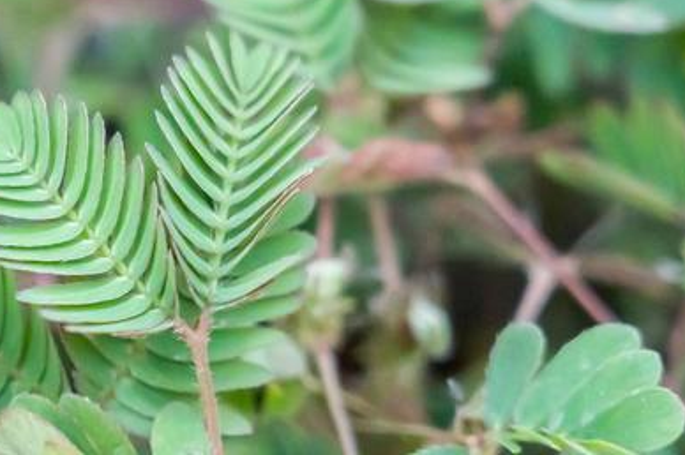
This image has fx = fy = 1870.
**Question:** wondering how long the light green leaflet near (233, 166) is
**Answer:** ~1.2 inches

**Question:** Can you estimate how wide the light green leaflet near (233, 166) actually is?
**Answer:** ~0.7 inches

**Question:** Of the slender twig near (532, 240) and the light green leaflet near (233, 166), which has the smaller depth?
**Answer:** the light green leaflet

